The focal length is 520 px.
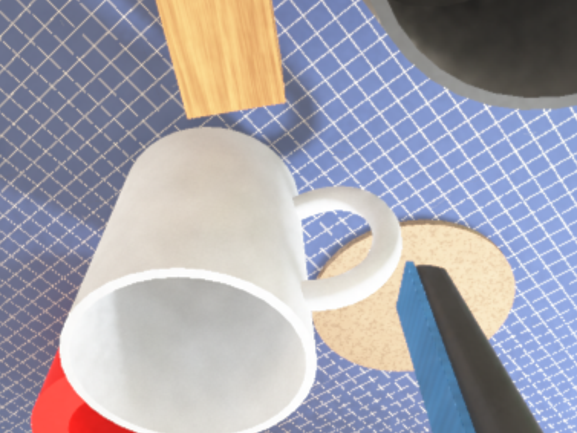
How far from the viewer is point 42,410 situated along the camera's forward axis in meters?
0.253

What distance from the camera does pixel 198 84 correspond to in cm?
16.3

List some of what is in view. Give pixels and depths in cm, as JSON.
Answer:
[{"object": "mug", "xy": [202, 328], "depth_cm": 23.5}, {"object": "coaster", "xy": [375, 315], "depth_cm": 28.7}, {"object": "block", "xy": [222, 35], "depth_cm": 15.4}]

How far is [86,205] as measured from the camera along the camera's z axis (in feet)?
0.798

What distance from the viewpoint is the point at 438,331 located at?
0.083 metres

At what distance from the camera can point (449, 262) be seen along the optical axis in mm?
267

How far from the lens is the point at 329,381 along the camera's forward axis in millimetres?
323

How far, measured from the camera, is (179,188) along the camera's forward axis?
18.2cm

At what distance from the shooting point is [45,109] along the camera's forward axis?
0.214 metres
